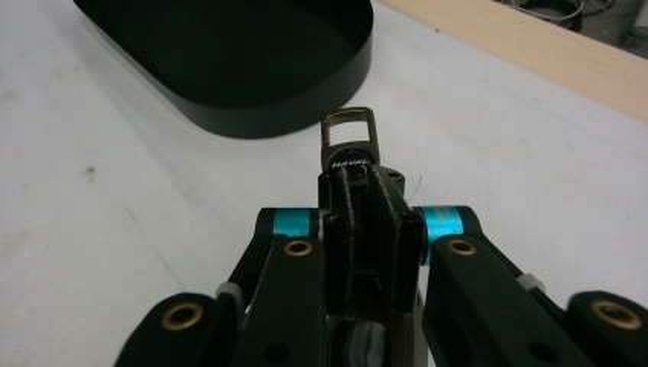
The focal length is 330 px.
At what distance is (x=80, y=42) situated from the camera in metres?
0.289

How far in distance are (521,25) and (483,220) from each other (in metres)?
0.192

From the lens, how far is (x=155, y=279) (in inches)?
6.78

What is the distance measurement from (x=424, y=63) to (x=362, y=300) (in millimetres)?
195

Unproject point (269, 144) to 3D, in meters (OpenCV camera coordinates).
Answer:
(-0.034, -0.024, 0.210)

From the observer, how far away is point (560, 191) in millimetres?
174

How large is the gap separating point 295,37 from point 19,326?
0.801ft

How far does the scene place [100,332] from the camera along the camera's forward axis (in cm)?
16.2

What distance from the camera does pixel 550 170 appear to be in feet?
0.594

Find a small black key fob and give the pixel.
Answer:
[350, 144]

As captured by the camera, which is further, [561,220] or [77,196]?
[77,196]

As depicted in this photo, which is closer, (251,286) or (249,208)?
(251,286)

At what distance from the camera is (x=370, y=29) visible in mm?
210

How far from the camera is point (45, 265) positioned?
0.601 ft

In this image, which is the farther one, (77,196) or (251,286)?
(77,196)

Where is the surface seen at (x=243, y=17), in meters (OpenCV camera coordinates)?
(-0.067, -0.138, 0.276)

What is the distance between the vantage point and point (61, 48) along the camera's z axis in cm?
28.7

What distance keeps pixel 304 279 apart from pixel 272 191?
0.439 ft
